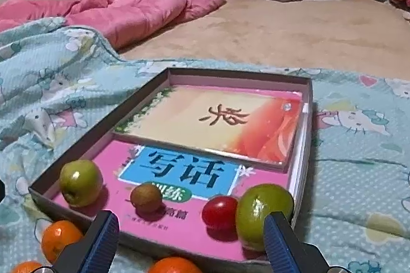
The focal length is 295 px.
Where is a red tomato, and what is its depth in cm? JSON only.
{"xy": [218, 211], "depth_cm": 21.3}
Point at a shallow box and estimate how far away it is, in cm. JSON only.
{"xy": [300, 189], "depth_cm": 21.0}
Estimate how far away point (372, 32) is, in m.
0.719
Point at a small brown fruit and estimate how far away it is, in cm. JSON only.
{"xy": [146, 197], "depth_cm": 23.5}
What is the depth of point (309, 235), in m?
0.209
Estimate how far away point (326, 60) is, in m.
0.531
